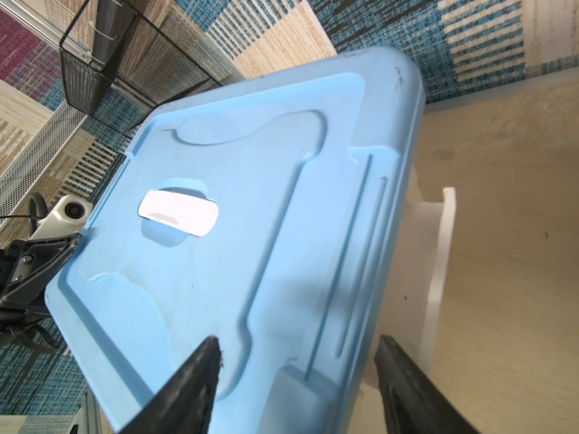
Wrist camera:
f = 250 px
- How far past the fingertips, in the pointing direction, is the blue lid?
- The forward distance from the fingertips along the gripper's pointing direction to the blue lid is 8.6 cm.
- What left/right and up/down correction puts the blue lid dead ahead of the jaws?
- To point right at the blue lid, I need to shift 0.2 cm to the left and 5.5 cm up.
